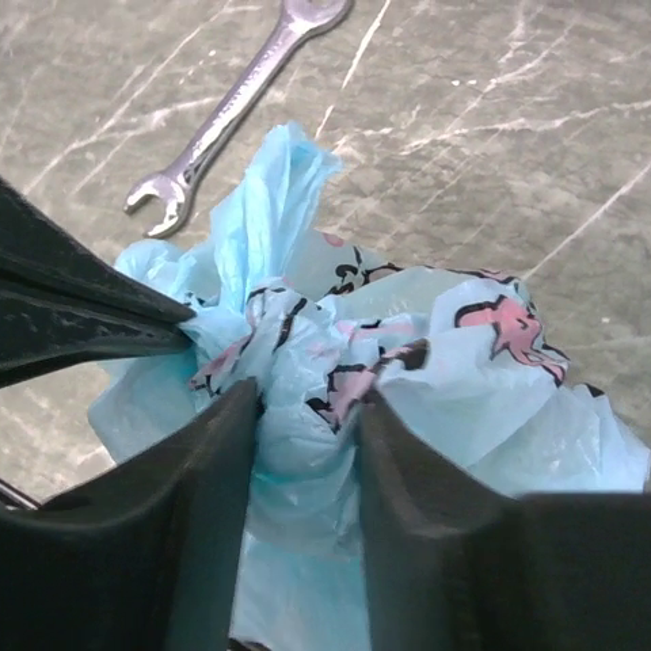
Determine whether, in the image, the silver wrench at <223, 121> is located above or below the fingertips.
above

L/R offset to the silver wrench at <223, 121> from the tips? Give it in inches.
left by 2.6 inches

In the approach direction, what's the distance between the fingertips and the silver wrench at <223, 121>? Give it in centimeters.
around 27.9 centimeters

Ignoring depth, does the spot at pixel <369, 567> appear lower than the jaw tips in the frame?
yes

